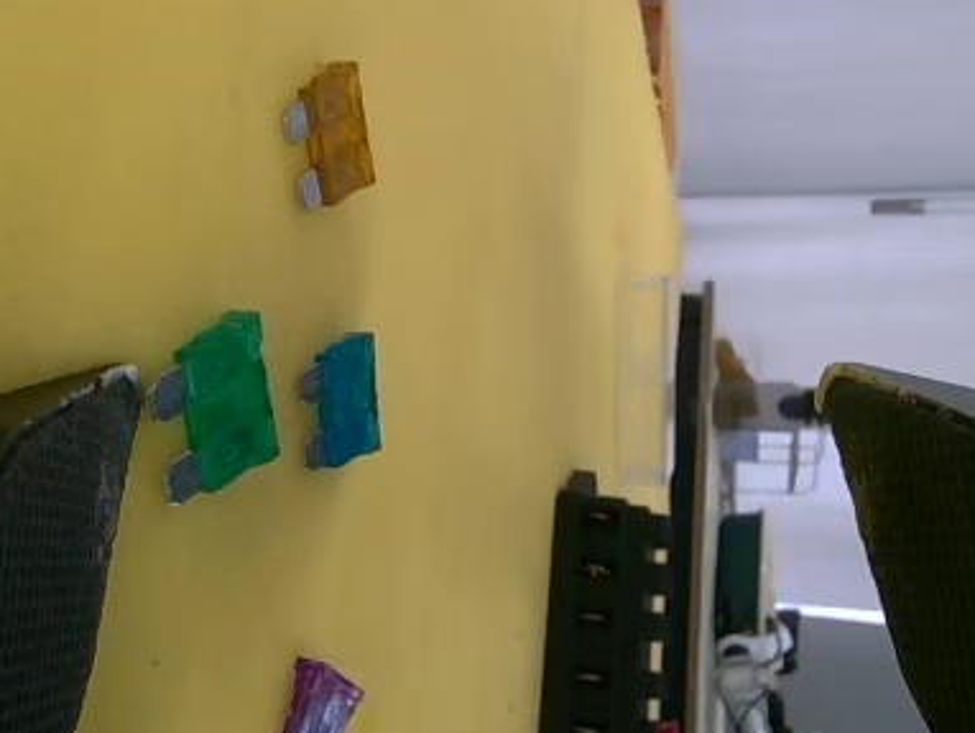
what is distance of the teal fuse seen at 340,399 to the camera 15.3 centimeters
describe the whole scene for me Several coloured translucent parts, some with visible metal prongs, lie spread out on a yellow surface between two dark gripper fingers. A black slotted block sits further back near the edge of the surface. The view is turned sideways, with a pale, blurry room in the background.
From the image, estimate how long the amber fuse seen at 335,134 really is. 2.0 centimeters
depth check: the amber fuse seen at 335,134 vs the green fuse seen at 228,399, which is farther The amber fuse
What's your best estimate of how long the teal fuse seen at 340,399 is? 1.9 centimeters
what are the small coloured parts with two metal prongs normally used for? Protecting electrical circuits from overcurrent
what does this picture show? A sideways gripper view of small coloured blade fuses on a yellow work surface, with a black slotted part behind them.
